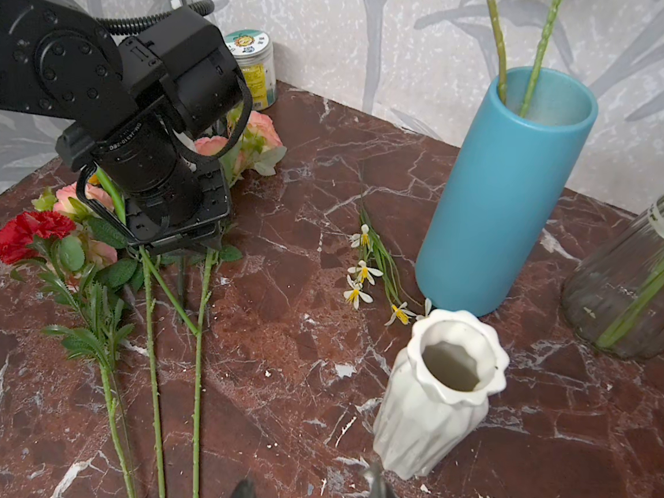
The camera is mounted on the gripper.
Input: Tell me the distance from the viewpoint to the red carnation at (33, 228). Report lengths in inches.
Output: 14.9 in.
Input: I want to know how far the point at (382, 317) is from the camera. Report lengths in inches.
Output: 16.9 in.
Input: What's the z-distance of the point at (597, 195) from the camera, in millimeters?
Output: 555 mm.
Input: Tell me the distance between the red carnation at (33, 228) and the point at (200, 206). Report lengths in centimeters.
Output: 17.9 cm.
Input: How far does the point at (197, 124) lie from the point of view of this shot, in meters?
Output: 0.303 m.
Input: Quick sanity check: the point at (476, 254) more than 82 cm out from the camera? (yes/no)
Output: No.
